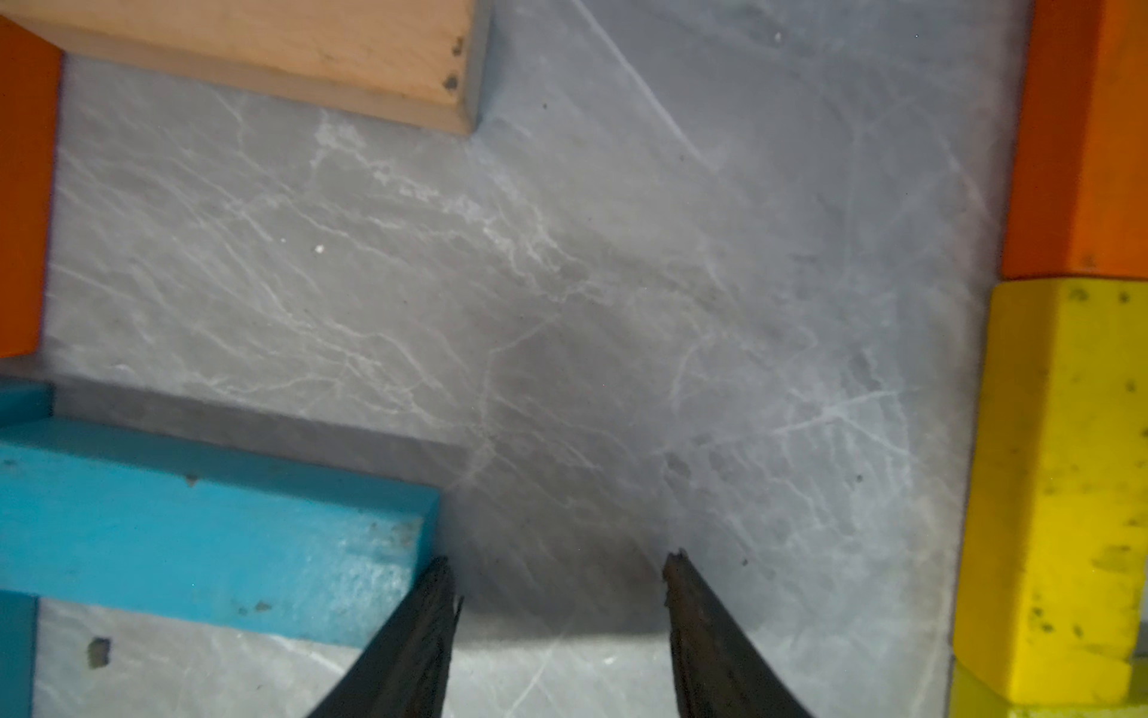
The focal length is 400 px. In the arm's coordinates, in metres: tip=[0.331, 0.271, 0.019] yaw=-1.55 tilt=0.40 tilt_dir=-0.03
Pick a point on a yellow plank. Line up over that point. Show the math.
Yellow plank: at (1030, 634)
Going straight down, the gripper lands at: (563, 567)
Gap right in the picture ≈ 0.105 m
Gap up in the picture ≈ -0.008 m
Picture right, in the arm's axes = (cos(yaw), sin(yaw)) = (cos(-1.55), sin(-1.55)) = (0.021, -1.000)
Picture up, in the arm's axes = (-sin(yaw), cos(yaw)) = (1.000, 0.021)
Move = gap right × picture right + gap up × picture up = 0.105 × (0.021, -1.000) + (-0.008) × (1.000, 0.021) = (-0.006, -0.105) m
New position = tip + move = (0.331, 0.271) + (-0.006, -0.105) = (0.325, 0.166) m
Length of the move = √((-0.006)² + (-0.105)²) = 0.105 m
Lined up already (within 0.02 m)? 0.105 ≥ 0.02, so no
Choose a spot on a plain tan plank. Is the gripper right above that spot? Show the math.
Plain tan plank: at (384, 58)
Going straight down, the gripper lands at: (563, 567)
Gap right in the picture ≈ -0.035 m
Gap up in the picture ≈ 0.104 m
Picture right, in the arm's axes = (cos(yaw), sin(yaw)) = (cos(-1.55), sin(-1.55)) = (0.021, -1.000)
Picture up, in the arm's axes = (-sin(yaw), cos(yaw)) = (1.000, 0.021)
Move = gap right × picture right + gap up × picture up = -0.035 × (0.021, -1.000) + 0.104 × (1.000, 0.021) = (0.103, 0.037) m
New position = tip + move = (0.331, 0.271) + (0.103, 0.037) = (0.434, 0.308) m
Length of the move = √(0.103² + 0.037²) = 0.109 m
Lined up (within 0.02 m)? 0.109 ≥ 0.02, so no
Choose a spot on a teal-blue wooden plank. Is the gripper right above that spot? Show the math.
Teal-blue wooden plank: at (145, 522)
Going straight down, the gripper lands at: (563, 567)
Gap right in the picture ≈ -0.086 m
Gap up in the picture ≈ 0.019 m
Picture right, in the arm's axes = (cos(yaw), sin(yaw)) = (cos(-1.55), sin(-1.55)) = (0.021, -1.000)
Picture up, in the arm's axes = (-sin(yaw), cos(yaw)) = (1.000, 0.021)
Move = gap right × picture right + gap up × picture up = -0.086 × (0.021, -1.000) + 0.019 × (1.000, 0.021) = (0.017, 0.086) m
New position = tip + move = (0.331, 0.271) + (0.017, 0.086) = (0.348, 0.357) m
Length of the move = √(0.017² + 0.086²) = 0.088 m
Lined up (within 0.02 m)? 0.088 ≥ 0.02, so no
